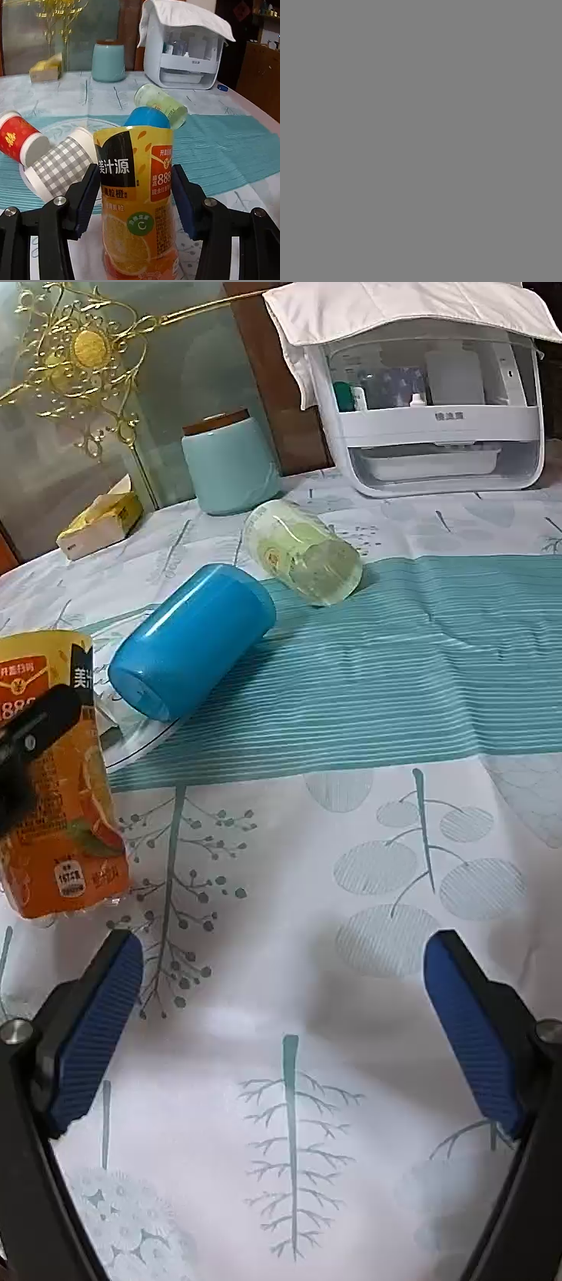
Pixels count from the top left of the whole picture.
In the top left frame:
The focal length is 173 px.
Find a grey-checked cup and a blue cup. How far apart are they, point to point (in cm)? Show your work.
Grey-checked cup: at (62, 169), depth ≈ 15.9 cm
Blue cup: at (148, 118), depth ≈ 25.0 cm
Difference across the image ≈ 10.7 cm
Depth difference = 25.0 − 15.9 = 9.1 cm
Straight-line distance = √(difference across the image² + depth difference²) = √(10.7² + 9.1²) = 14.0 cm
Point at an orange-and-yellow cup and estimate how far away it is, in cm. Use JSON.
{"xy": [137, 204], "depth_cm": 9.2}
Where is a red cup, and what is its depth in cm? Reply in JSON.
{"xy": [17, 138], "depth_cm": 19.1}
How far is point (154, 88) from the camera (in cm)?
35.2
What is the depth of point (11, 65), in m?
0.58
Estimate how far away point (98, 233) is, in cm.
15.5
